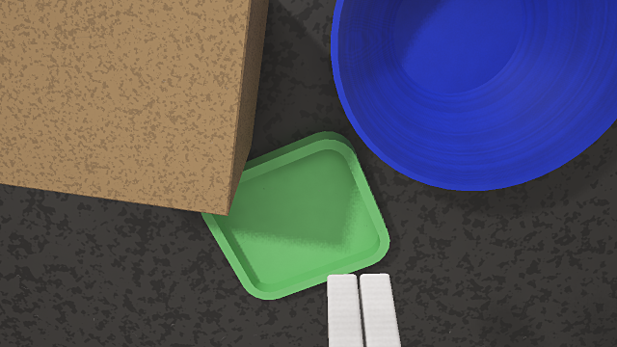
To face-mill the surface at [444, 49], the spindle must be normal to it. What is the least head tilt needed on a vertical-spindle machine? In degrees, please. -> 0
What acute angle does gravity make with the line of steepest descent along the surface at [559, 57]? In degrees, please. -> 35
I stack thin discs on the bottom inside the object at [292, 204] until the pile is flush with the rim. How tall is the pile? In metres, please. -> 0.01
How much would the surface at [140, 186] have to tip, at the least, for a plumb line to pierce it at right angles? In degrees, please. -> 0
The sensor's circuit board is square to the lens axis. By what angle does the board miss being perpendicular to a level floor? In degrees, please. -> 67
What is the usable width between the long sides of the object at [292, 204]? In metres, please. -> 0.08
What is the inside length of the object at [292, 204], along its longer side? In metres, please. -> 0.09
